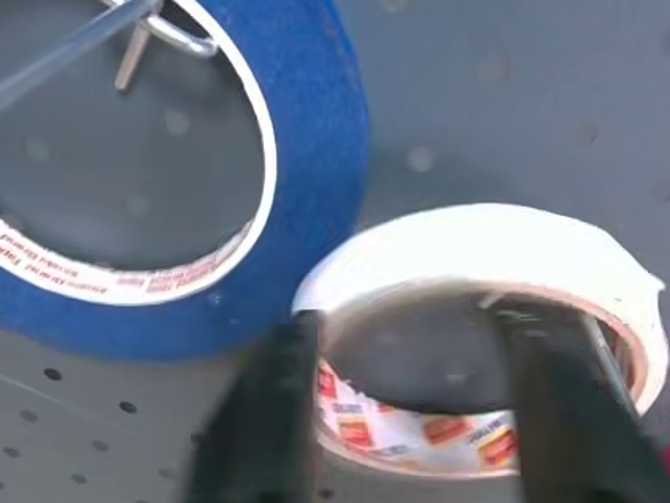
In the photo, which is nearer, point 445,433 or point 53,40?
point 53,40

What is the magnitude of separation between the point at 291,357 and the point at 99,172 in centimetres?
7.8

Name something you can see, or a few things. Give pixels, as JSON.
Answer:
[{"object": "wire hook", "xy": [604, 356]}]

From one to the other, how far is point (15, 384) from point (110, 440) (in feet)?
0.116

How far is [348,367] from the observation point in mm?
176

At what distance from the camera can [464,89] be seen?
137 mm

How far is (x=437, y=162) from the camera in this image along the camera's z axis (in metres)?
0.147

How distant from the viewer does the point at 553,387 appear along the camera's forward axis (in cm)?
9.5

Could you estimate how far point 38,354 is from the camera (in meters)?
0.194

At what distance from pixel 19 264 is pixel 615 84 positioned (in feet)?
0.469

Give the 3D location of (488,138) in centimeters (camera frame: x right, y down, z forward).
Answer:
(3.5, -2.5, 14.3)

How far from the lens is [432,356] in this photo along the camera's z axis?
17.4cm

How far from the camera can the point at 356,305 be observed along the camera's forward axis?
13.5 centimetres

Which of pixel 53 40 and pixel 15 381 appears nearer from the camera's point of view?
pixel 53 40

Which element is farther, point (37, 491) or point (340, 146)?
point (37, 491)

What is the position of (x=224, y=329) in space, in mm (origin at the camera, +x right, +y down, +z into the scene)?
(-29, 20, 165)

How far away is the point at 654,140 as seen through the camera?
13.9 centimetres
